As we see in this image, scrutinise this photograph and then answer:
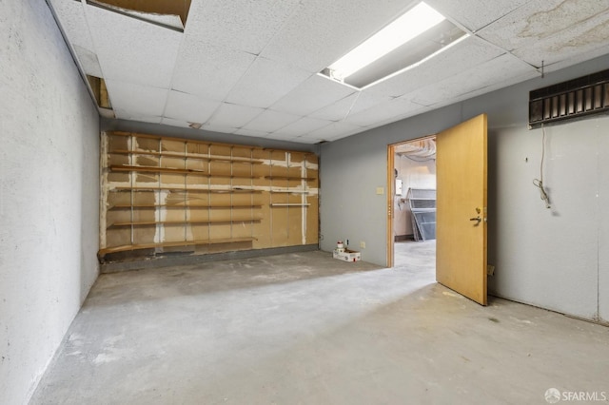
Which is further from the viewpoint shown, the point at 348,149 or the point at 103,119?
the point at 348,149

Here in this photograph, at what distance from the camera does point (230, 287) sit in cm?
338

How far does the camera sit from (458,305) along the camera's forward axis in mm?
2781

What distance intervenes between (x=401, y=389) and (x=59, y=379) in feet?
6.71

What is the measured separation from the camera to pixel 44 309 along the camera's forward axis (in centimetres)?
169

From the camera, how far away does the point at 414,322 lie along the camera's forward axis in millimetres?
2385

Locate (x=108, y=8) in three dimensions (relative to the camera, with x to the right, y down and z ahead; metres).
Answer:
(-1.29, -1.28, 1.75)

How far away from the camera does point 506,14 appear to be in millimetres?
1787

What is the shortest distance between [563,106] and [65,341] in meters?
4.76

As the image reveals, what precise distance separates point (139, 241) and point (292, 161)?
318 centimetres

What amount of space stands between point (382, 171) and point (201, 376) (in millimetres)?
3864

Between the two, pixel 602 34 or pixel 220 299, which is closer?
pixel 602 34

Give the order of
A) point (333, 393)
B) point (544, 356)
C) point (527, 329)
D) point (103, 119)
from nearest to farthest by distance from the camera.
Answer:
1. point (333, 393)
2. point (544, 356)
3. point (527, 329)
4. point (103, 119)

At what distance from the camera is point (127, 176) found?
4.23 meters

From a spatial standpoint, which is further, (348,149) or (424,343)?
(348,149)

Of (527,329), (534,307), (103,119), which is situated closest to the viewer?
(527,329)

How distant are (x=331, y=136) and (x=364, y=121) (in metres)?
1.08

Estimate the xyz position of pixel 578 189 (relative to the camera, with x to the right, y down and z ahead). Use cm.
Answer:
(255, -12, 248)

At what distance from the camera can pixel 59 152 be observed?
78.7 inches

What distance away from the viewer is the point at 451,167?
3322 millimetres

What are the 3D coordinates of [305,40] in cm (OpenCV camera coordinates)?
(1, -126, 206)

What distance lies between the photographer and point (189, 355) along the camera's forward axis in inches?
74.4

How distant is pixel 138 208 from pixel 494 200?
5052 millimetres
